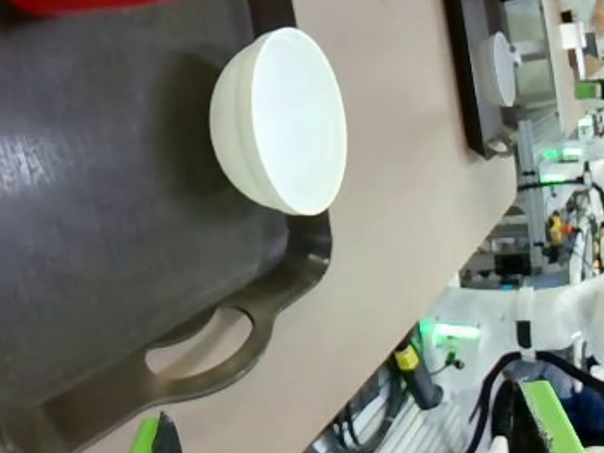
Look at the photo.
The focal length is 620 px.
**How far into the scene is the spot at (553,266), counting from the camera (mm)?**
2630

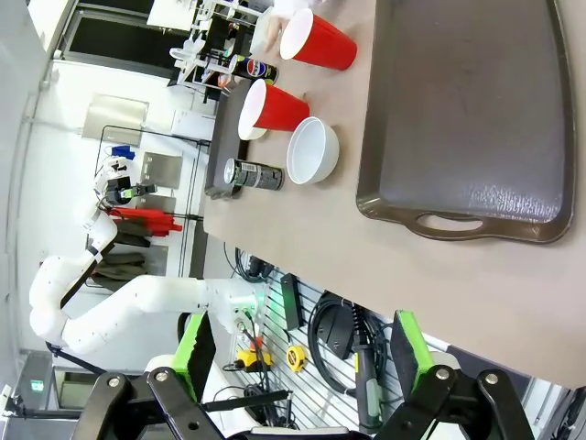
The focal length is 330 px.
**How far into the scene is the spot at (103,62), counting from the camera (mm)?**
2952

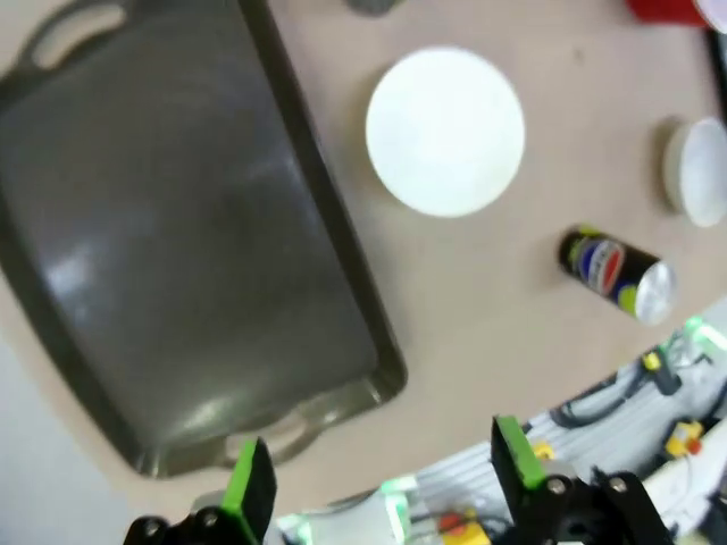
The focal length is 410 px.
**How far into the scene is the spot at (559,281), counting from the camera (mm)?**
370

